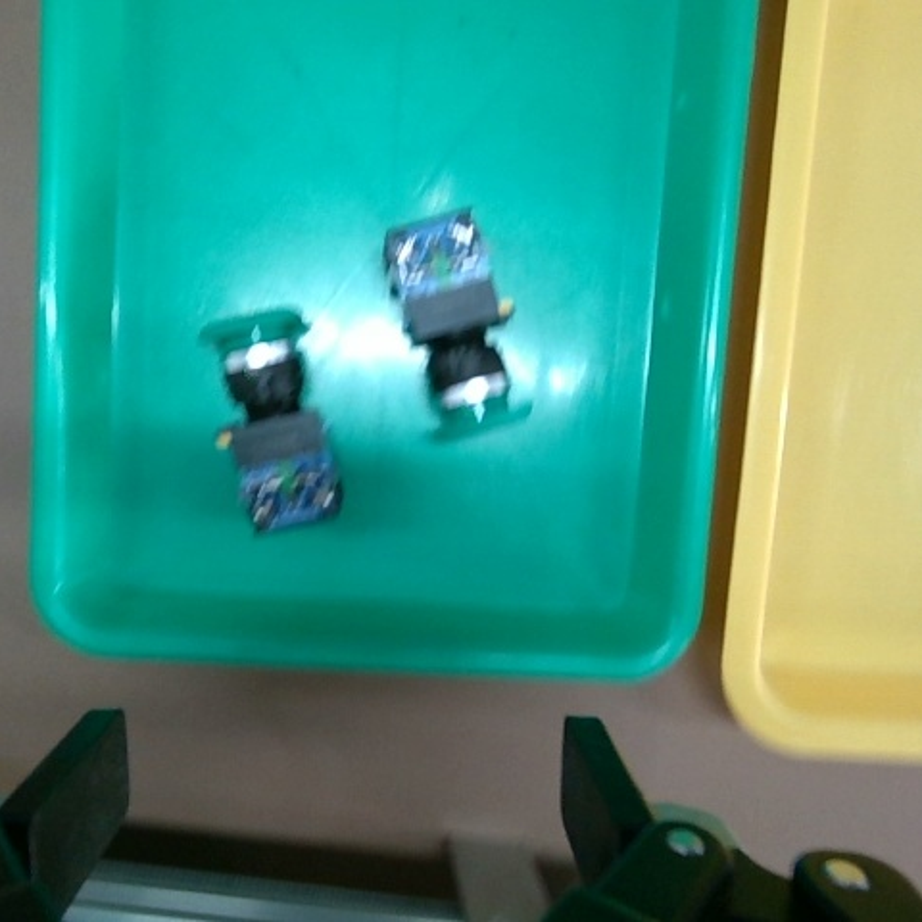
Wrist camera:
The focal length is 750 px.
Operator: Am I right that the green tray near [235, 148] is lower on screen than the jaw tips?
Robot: No.
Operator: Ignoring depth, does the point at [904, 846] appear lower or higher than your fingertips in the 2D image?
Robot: Lower.
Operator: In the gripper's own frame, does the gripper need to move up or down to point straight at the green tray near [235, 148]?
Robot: Up.
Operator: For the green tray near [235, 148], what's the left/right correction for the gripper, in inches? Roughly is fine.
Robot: Left: 2 in.
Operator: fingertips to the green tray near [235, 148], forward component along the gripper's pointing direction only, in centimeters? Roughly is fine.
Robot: Approximately 14 cm.
